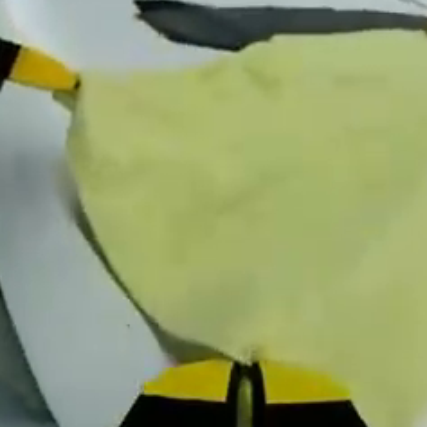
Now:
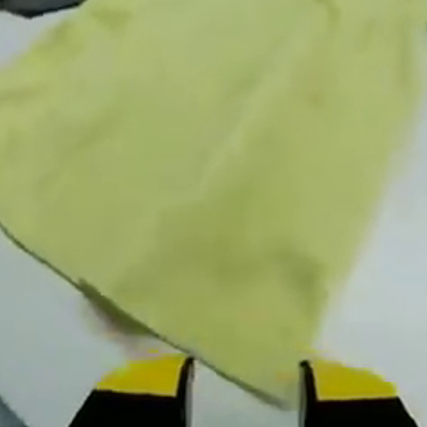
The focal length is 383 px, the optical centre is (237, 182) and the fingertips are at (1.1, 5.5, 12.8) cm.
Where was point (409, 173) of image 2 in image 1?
out of view
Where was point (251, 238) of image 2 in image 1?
[367, 356]
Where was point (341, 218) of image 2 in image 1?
out of view
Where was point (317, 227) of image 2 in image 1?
out of view
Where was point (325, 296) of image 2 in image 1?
[417, 424]
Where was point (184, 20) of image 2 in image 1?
[338, 109]
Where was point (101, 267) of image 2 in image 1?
[213, 338]
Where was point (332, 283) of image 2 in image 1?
out of view
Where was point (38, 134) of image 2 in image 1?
[167, 173]
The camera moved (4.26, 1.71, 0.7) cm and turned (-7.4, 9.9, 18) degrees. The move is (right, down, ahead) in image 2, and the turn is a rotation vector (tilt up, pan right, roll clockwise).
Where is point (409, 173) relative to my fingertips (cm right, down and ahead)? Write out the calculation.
Same point in image 1: out of view, so can't triangulate
Estimated depth ~ 16.4 cm
Right of the camera ~ 7.9 cm
Down from the camera ~ -0.4 cm
Offset = (right, down, depth) - fingertips = (7.9, -0.4, 16.4) - (1.1, 5.5, 12.8) = (6.8, -5.9, 3.6) cm
Between the fingers? no
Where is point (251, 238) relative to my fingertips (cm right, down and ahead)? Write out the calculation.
Same point in image 1: (367, 356)
Lens distortion: too large to triangulate
Estimated depth ~ 16.3 cm
Right of the camera = (x - centre x) * depth / focal length = (251 - 237) * 16.3 / 383 = 0.6 cm
Down from the camera = (y - centre y) * depth / focal length = (238 - 182) * 16.3 / 383 = 2.4 cm
Offset = (right, down, depth) - fingertips = (0.6, 2.4, 16.3) - (1.1, 5.5, 12.8) = (-0.5, -3.1, 3.5) cm
Between the fingers? no
